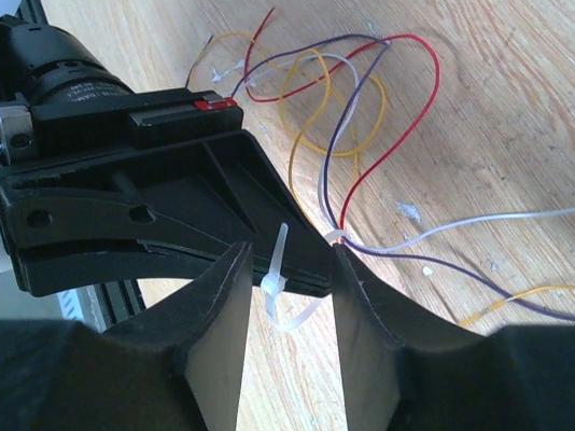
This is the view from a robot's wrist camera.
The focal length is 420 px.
The distance from the camera to the spot at (149, 218) is sixteen centimetres.
Between the spot at (379, 109) and the spot at (509, 276), the one that comes first in depth is the spot at (509, 276).
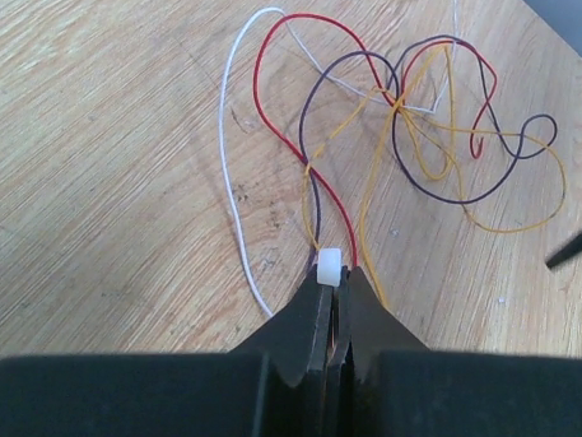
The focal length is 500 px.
The distance from the camera to the spot at (257, 298) is twenty-two centimetres.
Between the spot at (544, 277) and the spot at (403, 231), the one that comes first in depth is the spot at (403, 231).
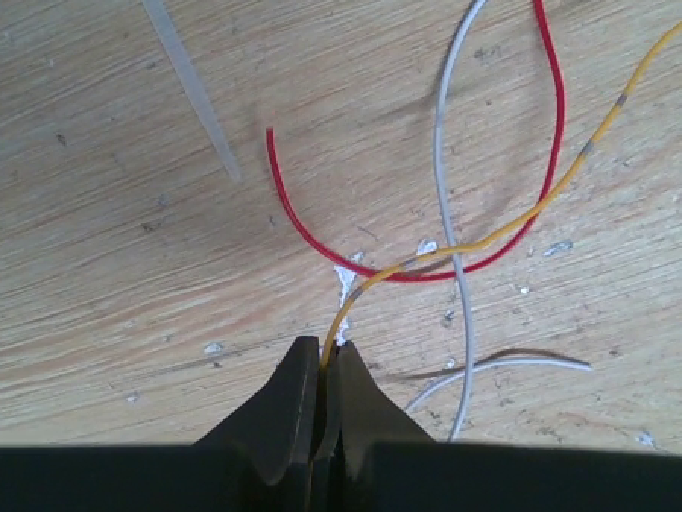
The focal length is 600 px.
The distance from the camera to the spot at (527, 0) is fifteen centimetres.
